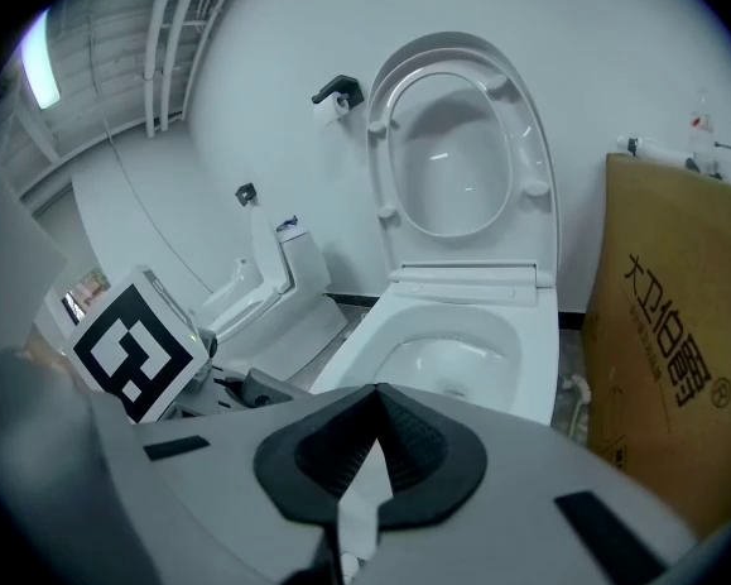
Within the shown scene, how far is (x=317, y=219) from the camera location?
3.553ft

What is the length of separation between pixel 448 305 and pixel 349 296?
1007 millimetres

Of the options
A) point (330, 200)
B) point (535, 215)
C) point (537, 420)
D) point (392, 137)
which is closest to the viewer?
point (537, 420)

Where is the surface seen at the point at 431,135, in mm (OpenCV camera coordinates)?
(141, -349, 338)

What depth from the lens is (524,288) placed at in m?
0.28

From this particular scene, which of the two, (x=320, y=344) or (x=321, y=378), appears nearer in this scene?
(x=321, y=378)

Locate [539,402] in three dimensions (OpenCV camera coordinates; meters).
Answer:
(0.198, 0.128, 0.151)

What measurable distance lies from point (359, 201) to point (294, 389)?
0.85 meters

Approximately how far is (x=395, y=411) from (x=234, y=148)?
6.409 feet

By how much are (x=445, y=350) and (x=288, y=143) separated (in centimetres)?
122.7

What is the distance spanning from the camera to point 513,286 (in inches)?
11.85

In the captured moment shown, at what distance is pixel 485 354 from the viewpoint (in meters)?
0.36

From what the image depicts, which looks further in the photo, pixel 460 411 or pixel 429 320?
pixel 429 320

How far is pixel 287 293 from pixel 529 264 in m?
0.92

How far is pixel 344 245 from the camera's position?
1.08m

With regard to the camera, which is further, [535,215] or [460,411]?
[535,215]

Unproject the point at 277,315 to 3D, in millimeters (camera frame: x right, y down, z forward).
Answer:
(-415, 106, 854)

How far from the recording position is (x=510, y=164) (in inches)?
9.02

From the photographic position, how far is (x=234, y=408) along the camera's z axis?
0.347 feet

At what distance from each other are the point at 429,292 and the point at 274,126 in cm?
124.4

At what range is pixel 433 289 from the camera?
40.1 cm

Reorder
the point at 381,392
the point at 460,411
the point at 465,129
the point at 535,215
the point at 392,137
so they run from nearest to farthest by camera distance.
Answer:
the point at 460,411 < the point at 381,392 < the point at 535,215 < the point at 465,129 < the point at 392,137

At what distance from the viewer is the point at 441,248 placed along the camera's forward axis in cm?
39.1
